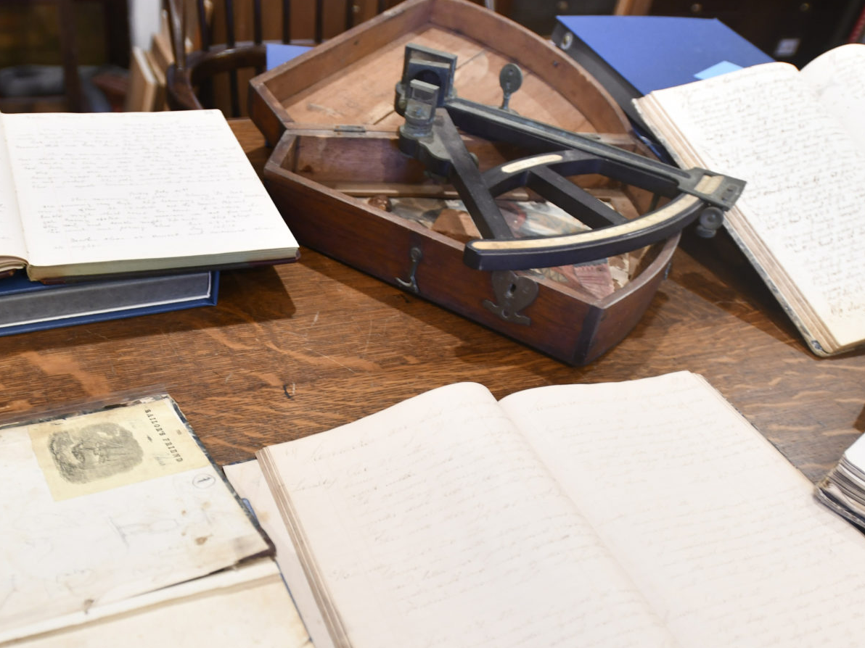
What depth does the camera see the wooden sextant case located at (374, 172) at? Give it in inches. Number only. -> 31.0
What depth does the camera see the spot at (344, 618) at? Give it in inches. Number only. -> 19.8
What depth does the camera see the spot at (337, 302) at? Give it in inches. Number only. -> 28.6
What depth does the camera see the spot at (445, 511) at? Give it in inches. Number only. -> 21.4
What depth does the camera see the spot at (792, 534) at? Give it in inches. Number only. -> 22.8
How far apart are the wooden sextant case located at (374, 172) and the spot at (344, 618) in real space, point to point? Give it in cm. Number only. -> 41.3
